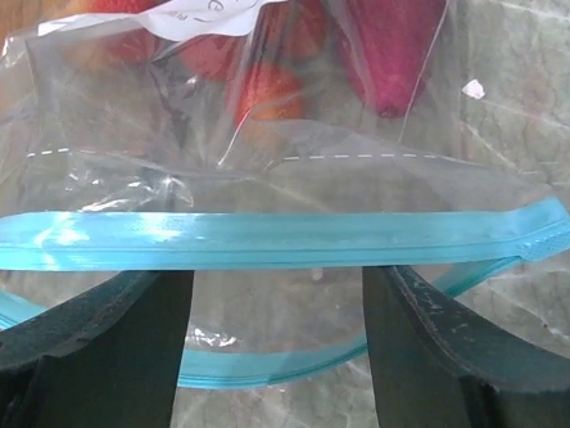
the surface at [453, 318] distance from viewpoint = 0.091 m
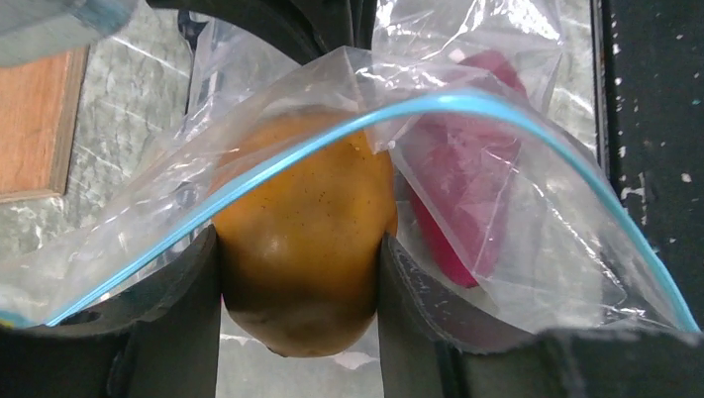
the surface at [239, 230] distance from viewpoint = 0.119 m
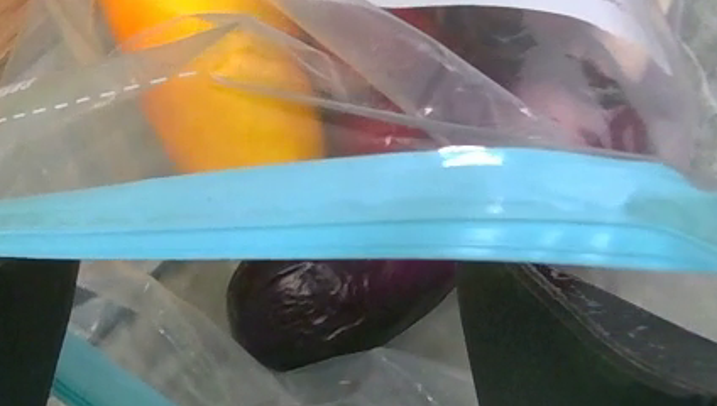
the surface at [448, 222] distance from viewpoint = 0.088 m
